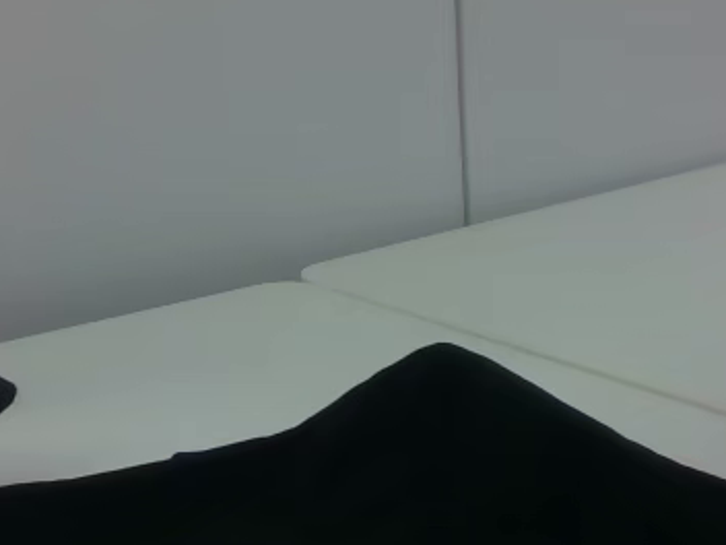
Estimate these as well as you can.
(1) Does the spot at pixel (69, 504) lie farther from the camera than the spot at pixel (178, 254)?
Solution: no
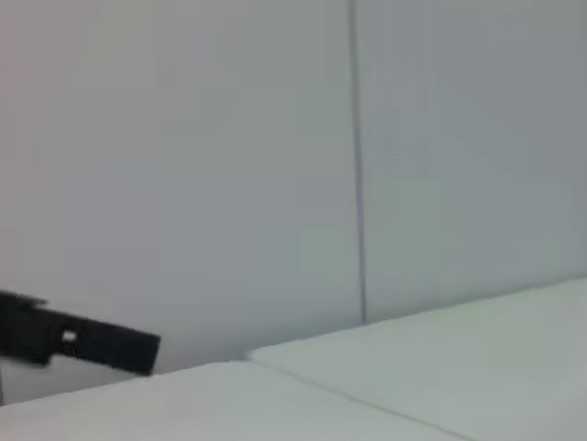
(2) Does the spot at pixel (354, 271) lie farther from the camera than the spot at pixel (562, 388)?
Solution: yes
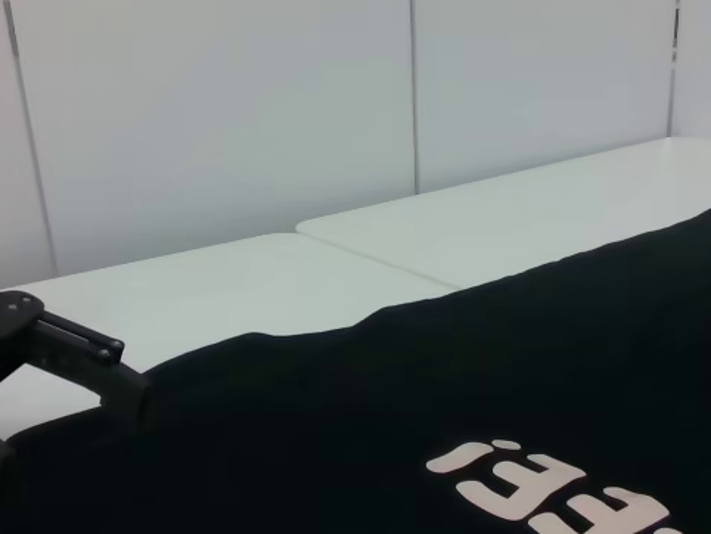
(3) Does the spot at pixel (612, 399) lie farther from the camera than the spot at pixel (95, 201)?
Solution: no
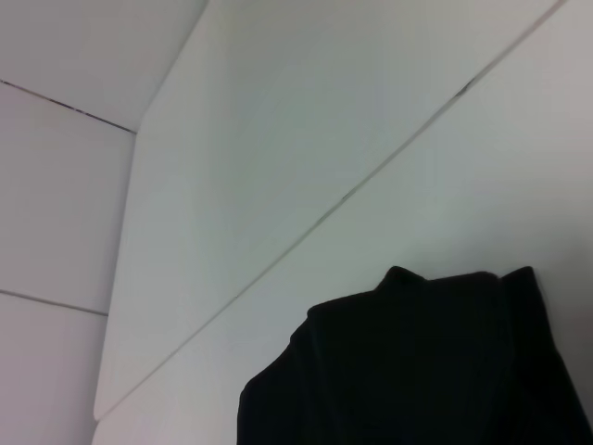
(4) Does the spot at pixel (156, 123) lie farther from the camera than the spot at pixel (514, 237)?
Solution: yes
